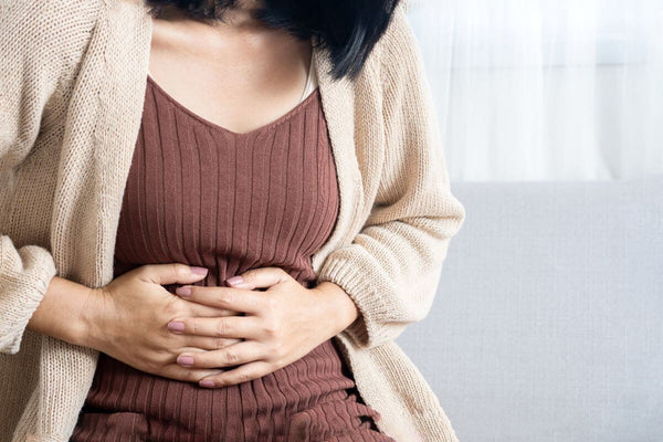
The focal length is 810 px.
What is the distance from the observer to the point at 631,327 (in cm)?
143

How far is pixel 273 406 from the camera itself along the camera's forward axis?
2.99 feet

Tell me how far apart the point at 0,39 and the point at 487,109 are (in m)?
1.28

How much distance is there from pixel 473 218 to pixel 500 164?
0.39 metres

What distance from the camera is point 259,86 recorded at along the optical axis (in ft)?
3.32

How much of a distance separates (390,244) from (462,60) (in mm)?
972

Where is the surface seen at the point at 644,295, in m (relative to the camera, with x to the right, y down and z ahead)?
(0.56, 0.13, 1.44)

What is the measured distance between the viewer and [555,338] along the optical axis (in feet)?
4.79

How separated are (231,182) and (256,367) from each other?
21cm

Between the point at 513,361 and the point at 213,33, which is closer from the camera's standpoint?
the point at 213,33

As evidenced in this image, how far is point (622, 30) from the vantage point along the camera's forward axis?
1.84 metres

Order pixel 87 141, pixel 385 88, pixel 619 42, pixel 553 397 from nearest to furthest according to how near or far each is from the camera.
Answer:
pixel 87 141, pixel 385 88, pixel 553 397, pixel 619 42

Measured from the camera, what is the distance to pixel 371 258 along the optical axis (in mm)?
1054

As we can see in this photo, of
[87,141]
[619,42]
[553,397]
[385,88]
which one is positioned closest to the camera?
[87,141]

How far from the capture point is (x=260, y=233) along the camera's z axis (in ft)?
3.12

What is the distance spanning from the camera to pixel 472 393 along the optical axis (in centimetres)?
148

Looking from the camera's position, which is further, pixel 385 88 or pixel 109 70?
pixel 385 88

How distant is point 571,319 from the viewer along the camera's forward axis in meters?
1.46

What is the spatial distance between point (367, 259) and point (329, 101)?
210 millimetres

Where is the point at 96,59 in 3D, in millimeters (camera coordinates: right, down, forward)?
(-262, -181, 899)

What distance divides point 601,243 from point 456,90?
618 millimetres

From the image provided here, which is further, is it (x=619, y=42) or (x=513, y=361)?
(x=619, y=42)

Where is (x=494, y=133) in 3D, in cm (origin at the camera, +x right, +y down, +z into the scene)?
(39, -21, 191)
